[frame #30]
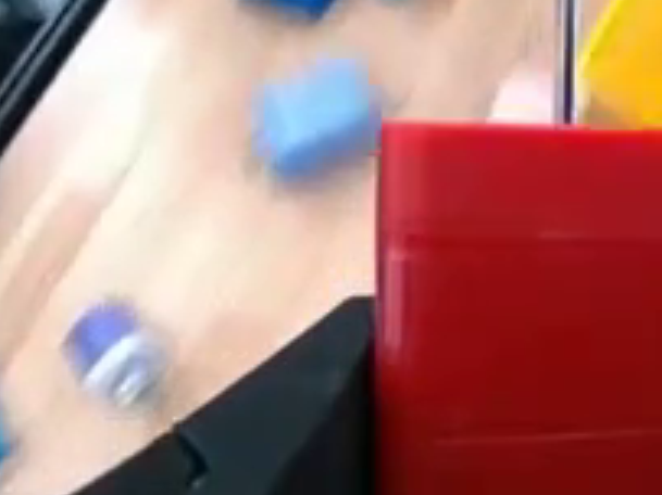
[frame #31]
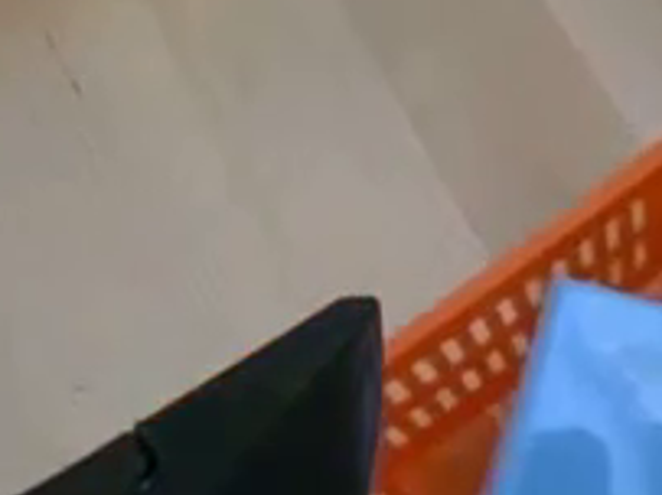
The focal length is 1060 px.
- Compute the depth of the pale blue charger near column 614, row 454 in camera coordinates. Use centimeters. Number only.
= 19.4
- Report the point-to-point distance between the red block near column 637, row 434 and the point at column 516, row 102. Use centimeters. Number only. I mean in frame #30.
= 41.3
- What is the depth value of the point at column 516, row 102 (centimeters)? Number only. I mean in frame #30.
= 48.3
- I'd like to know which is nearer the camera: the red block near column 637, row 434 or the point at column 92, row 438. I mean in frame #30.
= red block near column 637, row 434
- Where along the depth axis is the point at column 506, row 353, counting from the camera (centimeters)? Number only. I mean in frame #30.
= 8.4
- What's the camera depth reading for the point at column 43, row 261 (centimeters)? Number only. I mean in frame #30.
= 58.8
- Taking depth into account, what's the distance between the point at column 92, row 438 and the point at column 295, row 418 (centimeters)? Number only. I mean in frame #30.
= 45.8
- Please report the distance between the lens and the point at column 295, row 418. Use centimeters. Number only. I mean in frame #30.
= 8.0
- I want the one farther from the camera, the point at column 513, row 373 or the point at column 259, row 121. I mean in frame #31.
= point at column 259, row 121
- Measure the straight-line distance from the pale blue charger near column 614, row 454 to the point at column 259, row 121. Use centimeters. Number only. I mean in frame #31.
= 13.5
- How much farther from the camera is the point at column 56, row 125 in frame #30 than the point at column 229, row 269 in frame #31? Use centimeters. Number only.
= 36.2
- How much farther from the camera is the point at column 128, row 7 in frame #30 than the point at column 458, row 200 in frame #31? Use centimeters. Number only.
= 39.5
